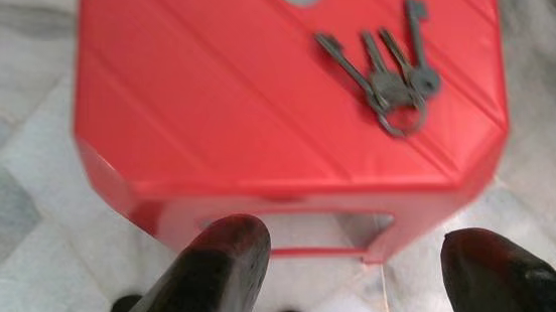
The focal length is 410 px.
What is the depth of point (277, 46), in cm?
24.7
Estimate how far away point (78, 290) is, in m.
0.65
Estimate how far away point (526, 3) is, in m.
0.79
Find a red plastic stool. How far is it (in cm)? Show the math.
Location: (216, 113)
Edges: (76, 119), (507, 119)
Span in pixels = 507 - 76 = 431 px
Real span ≈ 26.4 cm
Depth = focal length × real span / span in pixels = 410 × 26.4 / 431 = 25.1 cm
